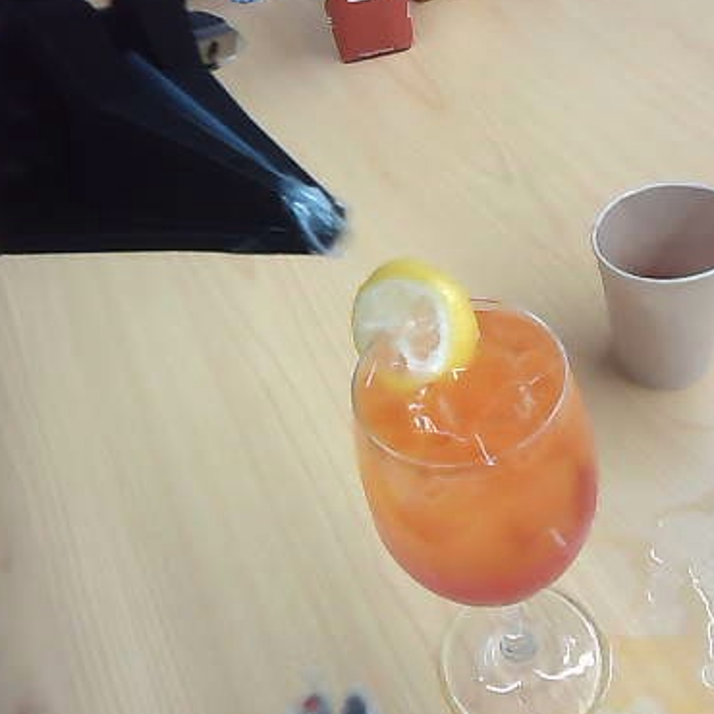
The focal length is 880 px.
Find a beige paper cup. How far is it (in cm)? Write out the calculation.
Location: (672, 242)
Endpoints: (624, 374), (690, 184)
Size in the image = √((690 - 624)² + (374 - 184)²) = 201 px
Real size ≈ 10.8 cm
Distance from the camera = focal length × real size / size in the image = 880 × 10.8 / 201 = 47.3 cm
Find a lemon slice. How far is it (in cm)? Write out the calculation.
Location: (411, 305)
Endpoints: (391, 351), (452, 279)
Size in the image = √((452 - 391)² + (351 - 279)²) = 94 px
Real size ≈ 2.9 cm
Distance from the camera = focal length × real size / size in the image = 880 × 2.9 / 94 = 27.1 cm
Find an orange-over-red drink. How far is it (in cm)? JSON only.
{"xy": [475, 458], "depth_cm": 23.9}
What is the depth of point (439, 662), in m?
0.410
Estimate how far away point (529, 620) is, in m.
0.413
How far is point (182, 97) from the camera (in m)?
0.218
